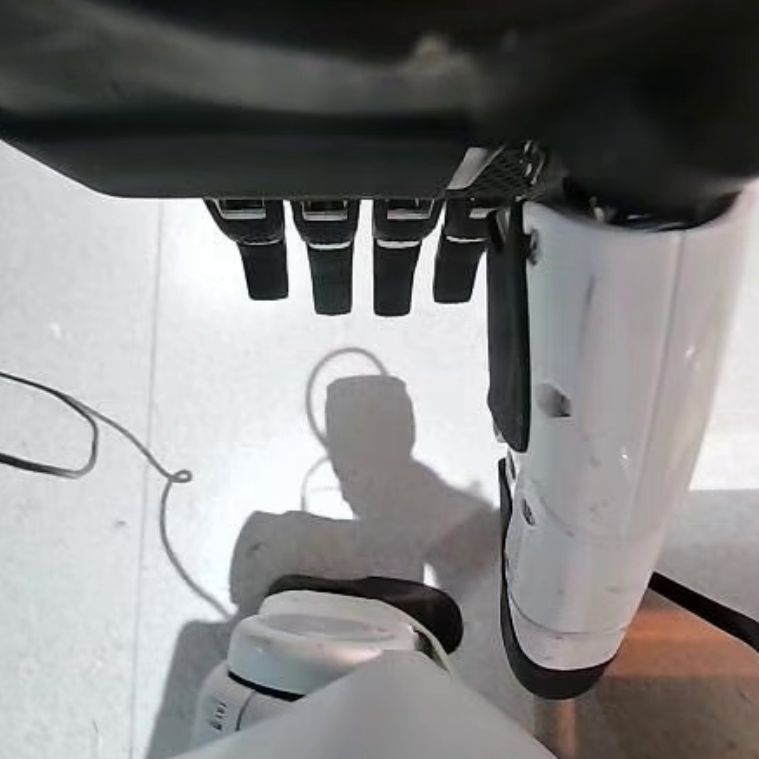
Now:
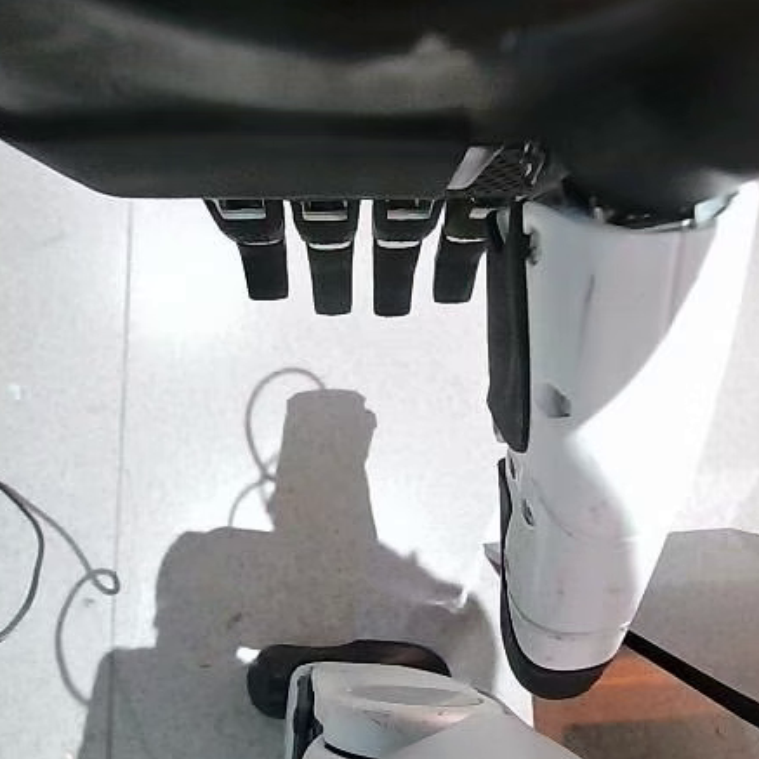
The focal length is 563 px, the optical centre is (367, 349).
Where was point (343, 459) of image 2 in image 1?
[363, 404]
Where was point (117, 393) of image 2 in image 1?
[148, 334]
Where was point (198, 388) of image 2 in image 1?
[225, 331]
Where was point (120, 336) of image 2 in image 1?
[152, 279]
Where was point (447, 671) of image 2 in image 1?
[458, 612]
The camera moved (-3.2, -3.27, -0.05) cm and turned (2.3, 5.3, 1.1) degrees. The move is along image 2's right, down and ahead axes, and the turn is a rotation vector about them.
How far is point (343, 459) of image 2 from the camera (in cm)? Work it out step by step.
Same point in image 1: (363, 404)
Lens distortion: small
Corrected for the turn = (363, 404) rotated by (-2.3, -5.3, -1.1) degrees = (312, 428)
Parallax in x = 312 - 343 = -31 px
Pixels from centre = 312 - 367 = -55 px
Depth = (focal length * move right - pixels from centre * move ahead) / parallax = (563 * (-3.2) - (-55) * (-0.05)) / (-31) = (-1801.6 - 2.75) / (-31) = -1804.35 / (-31) = 58.2 cm
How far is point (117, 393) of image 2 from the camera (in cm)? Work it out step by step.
Same point in image 1: (148, 334)
Lens distortion: small
Corrected for the turn = (148, 334) rotated by (-2.3, -5.3, -1.1) degrees = (86, 361)
Parallax in y = 361 - 393 = -32 px
Pixels from centre = 361 - 349 = 12 px
Depth = (focal length * move down - pixels from centre * move ahead) / parallax = (563 * (-3.27) - 12 * (-0.05)) / (-32) = (-1841.01 - (-0.6)) / (-32) = -1840.41 / (-32) = 57.5 cm
